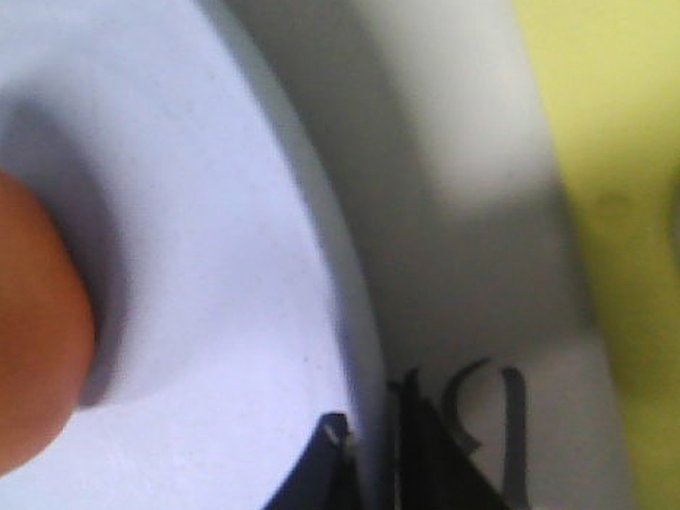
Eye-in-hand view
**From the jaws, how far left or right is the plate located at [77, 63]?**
2.4in to the left

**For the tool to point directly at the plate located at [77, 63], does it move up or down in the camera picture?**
up

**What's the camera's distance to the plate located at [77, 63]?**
roughly 5.7in

